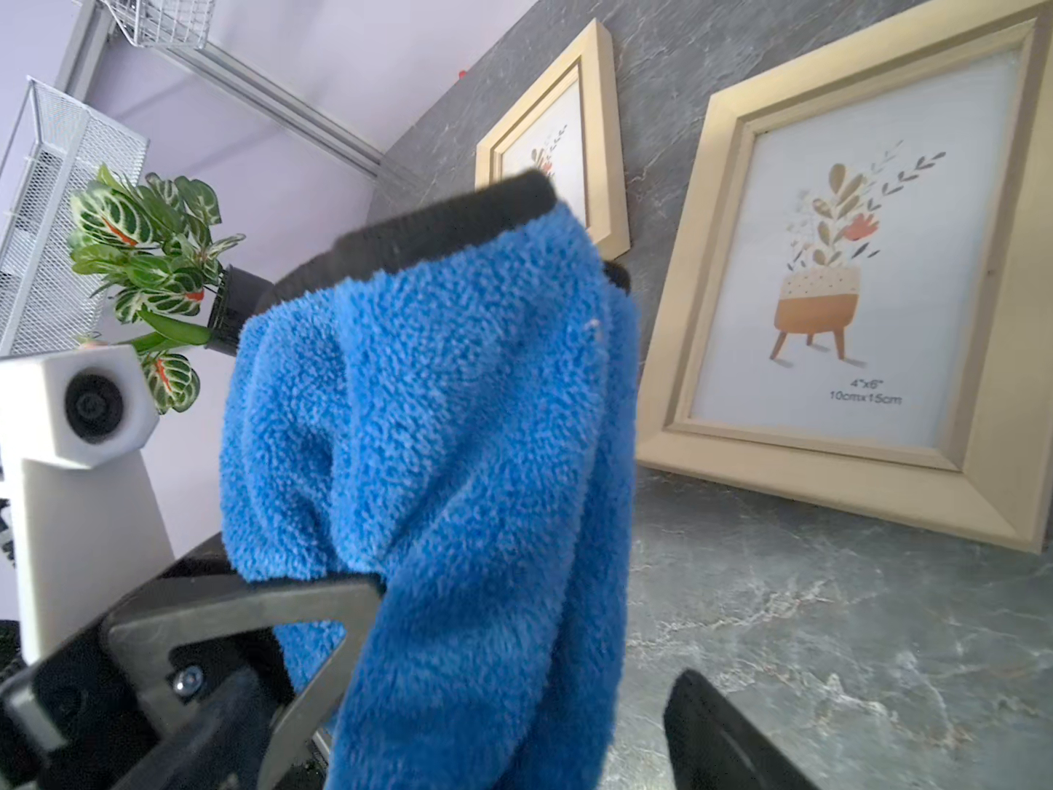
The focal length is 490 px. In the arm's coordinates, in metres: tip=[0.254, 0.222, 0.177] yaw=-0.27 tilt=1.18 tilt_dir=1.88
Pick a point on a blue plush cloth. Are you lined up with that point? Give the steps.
Blue plush cloth: pixel (425, 456)
Going straight down, the gripper lands at: (822, 694)
Gap right in the image ≈ 0.012 m (measured parallel to the ground, though from here the point appears left of the landing spot)
Gap up in the image ≈ 0.041 m
Image right, in the arm's axes = (cos(yaw), sin(yaw)) = (cos(-0.27), sin(-0.27)) = (0.964, -0.267)
Image up, in the arm's axes = (-sin(yaw), cos(yaw)) = (0.267, 0.964)
Move = gap right × image right + gap up × image up = 0.012 × (0.964, -0.267) + 0.041 × (0.267, 0.964) = (0.023, 0.036) m
Goal = tip + move = (0.254, 0.222) + (0.023, 0.036) = (0.277, 0.258) m
Length of the move = √(0.023² + 0.036²) = 0.043 m
Lined up (within 0.02 m)? 0.043 ≥ 0.02, so no
